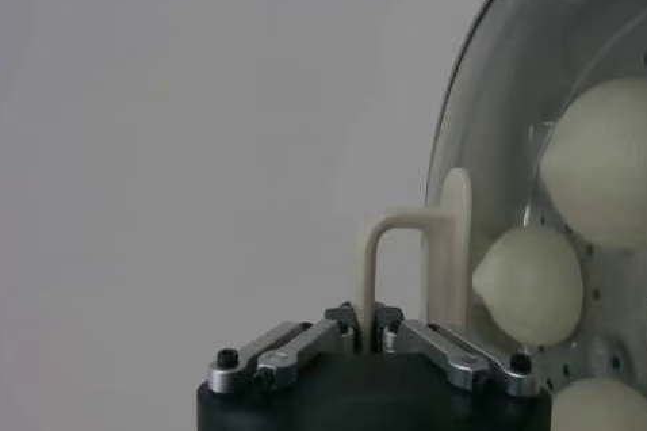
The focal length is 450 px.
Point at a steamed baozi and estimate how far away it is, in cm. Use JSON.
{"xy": [630, 163], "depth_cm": 18.0}
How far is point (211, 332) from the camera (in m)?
0.477
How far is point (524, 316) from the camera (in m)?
0.266
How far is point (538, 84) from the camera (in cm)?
25.9
